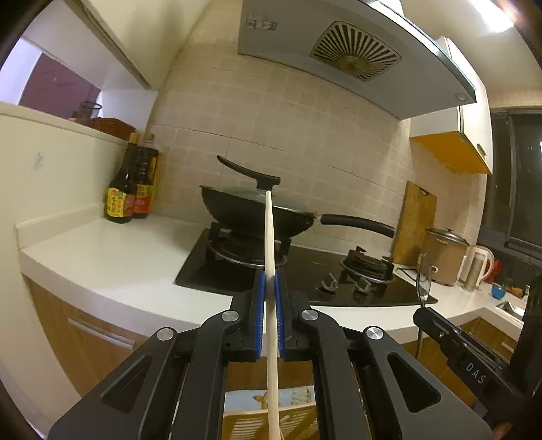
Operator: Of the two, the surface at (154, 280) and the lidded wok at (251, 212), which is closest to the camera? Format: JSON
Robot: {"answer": "surface at (154, 280)"}
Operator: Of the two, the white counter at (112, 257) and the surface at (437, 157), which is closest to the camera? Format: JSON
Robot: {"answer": "white counter at (112, 257)"}
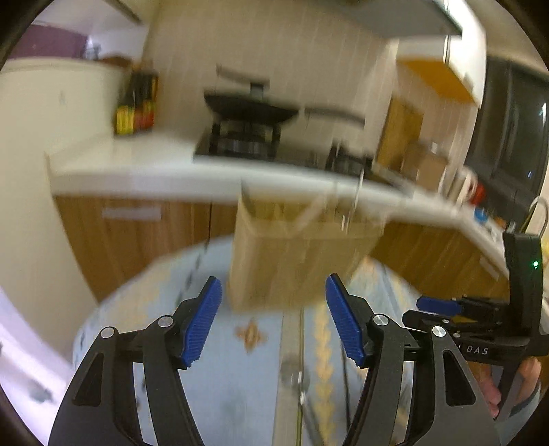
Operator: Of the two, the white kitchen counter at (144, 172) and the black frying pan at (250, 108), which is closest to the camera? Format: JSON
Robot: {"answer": "white kitchen counter"}
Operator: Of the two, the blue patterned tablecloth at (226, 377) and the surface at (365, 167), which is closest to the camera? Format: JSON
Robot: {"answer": "blue patterned tablecloth at (226, 377)"}
